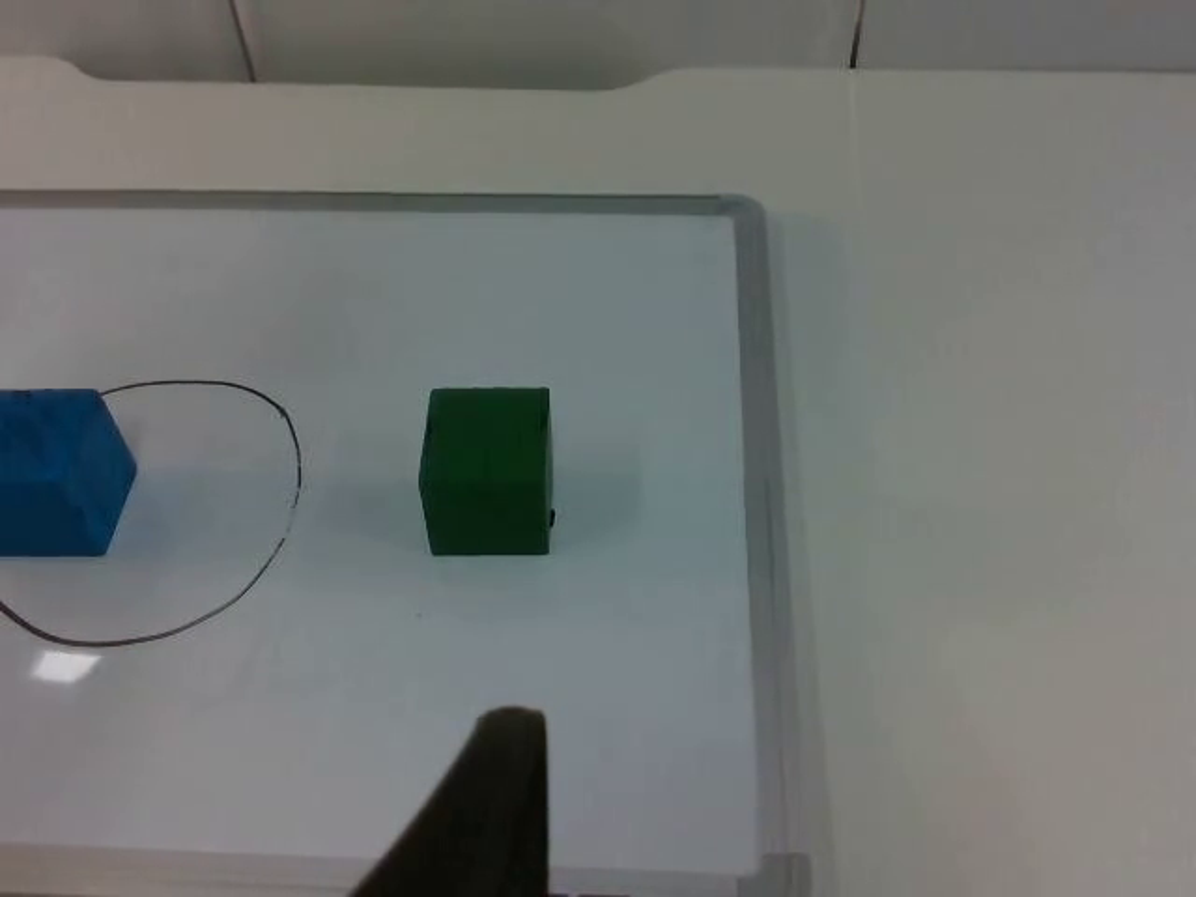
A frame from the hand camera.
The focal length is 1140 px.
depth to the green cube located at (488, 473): 43.8 cm
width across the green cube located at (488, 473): 5.1 cm
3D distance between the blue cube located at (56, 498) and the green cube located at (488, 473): 16.7 cm
